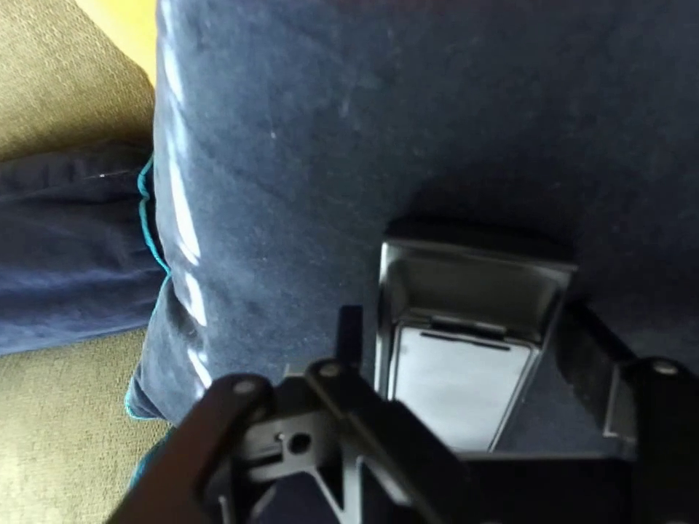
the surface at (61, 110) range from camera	459 mm
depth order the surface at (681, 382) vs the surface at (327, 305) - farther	the surface at (327, 305)
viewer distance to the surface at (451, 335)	133 mm
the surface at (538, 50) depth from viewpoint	118 mm
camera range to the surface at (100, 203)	438 mm
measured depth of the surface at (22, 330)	485 mm
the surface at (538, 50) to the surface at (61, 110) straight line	452 mm
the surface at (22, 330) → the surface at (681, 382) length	521 mm
